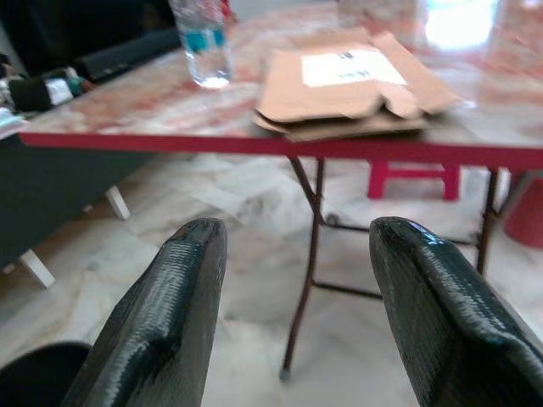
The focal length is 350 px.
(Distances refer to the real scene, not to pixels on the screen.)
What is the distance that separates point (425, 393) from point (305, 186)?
2.452 ft

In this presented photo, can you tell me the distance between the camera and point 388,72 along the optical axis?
1.100 ft

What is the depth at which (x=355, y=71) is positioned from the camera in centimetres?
34.5

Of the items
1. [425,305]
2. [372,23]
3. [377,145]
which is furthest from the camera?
[372,23]

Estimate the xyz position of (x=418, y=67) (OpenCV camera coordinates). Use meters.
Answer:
(0.148, -0.142, 0.350)

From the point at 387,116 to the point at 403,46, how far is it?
24.7 cm

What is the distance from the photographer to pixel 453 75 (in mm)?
337

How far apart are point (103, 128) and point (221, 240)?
0.343 metres

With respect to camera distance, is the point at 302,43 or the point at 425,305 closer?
the point at 425,305

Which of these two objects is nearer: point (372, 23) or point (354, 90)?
point (354, 90)

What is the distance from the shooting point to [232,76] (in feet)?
1.456

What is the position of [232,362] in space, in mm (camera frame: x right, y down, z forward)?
(-105, 404, 886)

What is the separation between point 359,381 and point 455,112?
2.382 ft

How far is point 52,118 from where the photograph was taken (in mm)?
446

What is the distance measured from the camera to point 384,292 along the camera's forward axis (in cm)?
9.3

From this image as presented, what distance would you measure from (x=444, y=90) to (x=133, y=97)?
0.371 m

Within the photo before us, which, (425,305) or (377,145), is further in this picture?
(377,145)

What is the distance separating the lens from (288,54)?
43.7cm

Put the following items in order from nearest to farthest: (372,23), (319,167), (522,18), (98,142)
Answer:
(98,142), (522,18), (372,23), (319,167)

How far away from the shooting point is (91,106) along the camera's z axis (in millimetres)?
462

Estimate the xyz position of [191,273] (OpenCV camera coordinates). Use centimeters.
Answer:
(-1.5, 1.3, 6.5)

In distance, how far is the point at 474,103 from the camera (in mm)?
282

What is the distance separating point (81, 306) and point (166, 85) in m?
0.935
